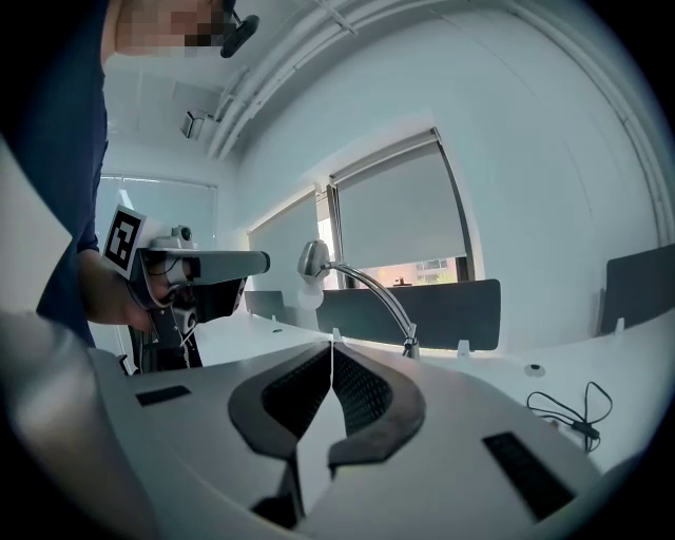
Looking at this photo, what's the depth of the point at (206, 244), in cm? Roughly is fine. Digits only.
157

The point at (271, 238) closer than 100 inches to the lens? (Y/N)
Y

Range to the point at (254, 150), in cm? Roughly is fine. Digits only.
152

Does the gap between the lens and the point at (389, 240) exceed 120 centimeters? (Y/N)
N

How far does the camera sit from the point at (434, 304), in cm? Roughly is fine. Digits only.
49

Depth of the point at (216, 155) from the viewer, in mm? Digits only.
1578

